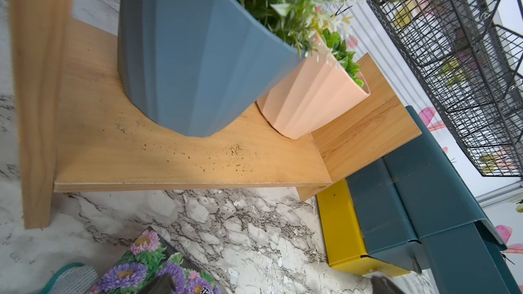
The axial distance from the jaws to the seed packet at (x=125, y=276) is 0.050 m.
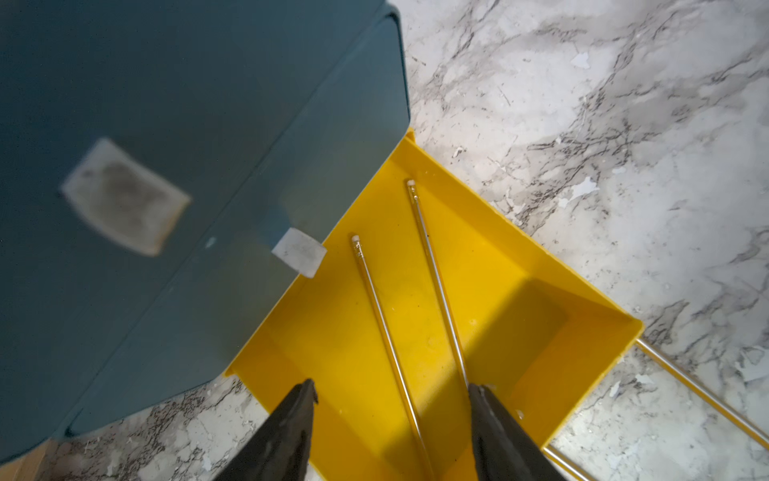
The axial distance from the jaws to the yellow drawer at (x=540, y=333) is 0.093 m.
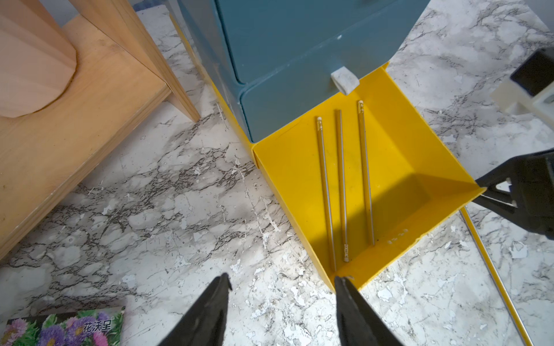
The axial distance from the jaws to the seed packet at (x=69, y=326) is 0.051 m.
